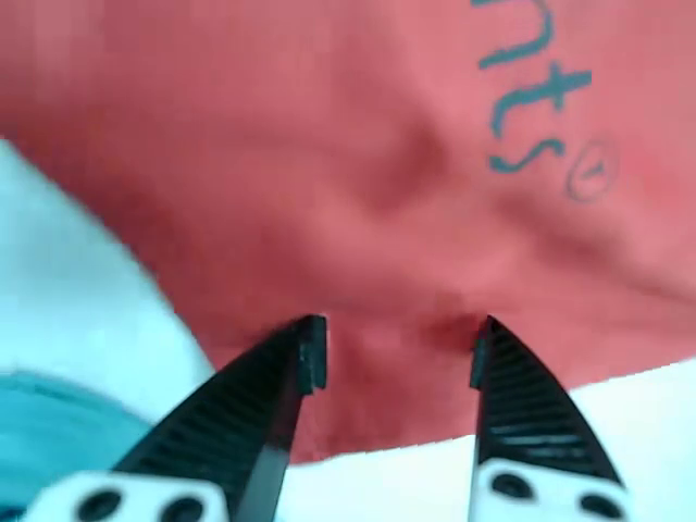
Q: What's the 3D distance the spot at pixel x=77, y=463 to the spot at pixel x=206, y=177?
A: 10.0 cm
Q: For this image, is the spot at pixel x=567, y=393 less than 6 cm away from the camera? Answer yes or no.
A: no
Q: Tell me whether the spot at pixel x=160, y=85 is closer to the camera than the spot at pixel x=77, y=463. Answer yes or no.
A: yes
